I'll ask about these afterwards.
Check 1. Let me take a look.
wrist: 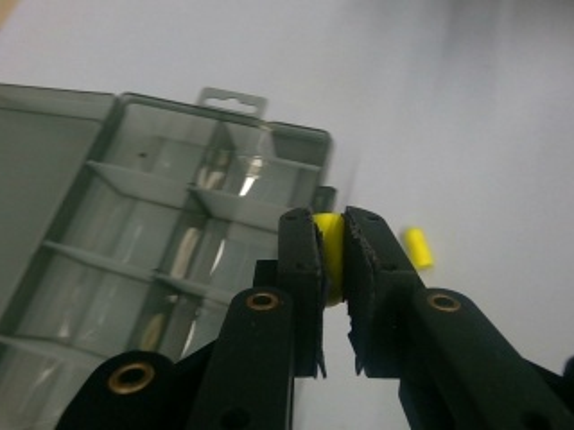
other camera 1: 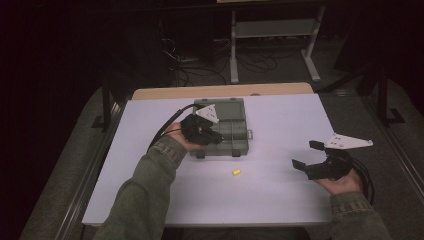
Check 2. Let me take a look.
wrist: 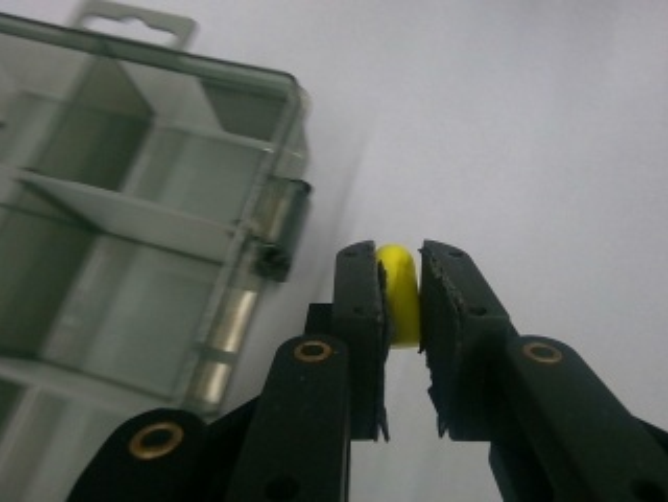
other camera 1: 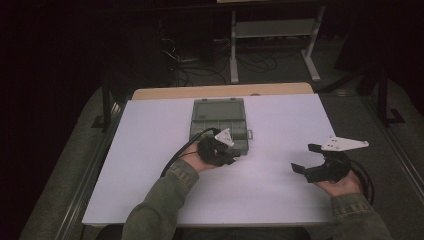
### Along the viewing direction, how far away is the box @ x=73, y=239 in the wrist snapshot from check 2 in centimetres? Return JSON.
{"answer_cm": 15.3}

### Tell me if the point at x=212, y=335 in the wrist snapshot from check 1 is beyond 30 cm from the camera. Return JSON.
{"answer": false}

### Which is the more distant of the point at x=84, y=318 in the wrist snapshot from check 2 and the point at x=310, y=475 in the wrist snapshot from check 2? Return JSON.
{"answer": "point at x=84, y=318 in the wrist snapshot from check 2"}

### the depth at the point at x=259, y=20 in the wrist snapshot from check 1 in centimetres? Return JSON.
{"answer_cm": 30.4}

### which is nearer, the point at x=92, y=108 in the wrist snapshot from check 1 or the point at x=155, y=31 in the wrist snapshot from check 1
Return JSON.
{"answer": "point at x=92, y=108 in the wrist snapshot from check 1"}

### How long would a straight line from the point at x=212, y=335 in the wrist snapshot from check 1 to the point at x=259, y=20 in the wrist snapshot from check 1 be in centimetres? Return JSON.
{"answer_cm": 23.7}

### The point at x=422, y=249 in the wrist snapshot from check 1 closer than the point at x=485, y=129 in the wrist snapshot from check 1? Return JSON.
{"answer": true}

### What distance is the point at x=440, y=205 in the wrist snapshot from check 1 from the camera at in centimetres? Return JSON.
{"answer_cm": 23.8}

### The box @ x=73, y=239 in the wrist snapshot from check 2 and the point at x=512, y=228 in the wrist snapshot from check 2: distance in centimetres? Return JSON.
{"answer_cm": 14.9}

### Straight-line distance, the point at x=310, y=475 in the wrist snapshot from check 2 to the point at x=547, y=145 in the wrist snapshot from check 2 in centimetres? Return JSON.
{"answer_cm": 16.2}

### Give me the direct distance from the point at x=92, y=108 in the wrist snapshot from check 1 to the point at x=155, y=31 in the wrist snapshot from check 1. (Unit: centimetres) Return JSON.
{"answer_cm": 9.4}

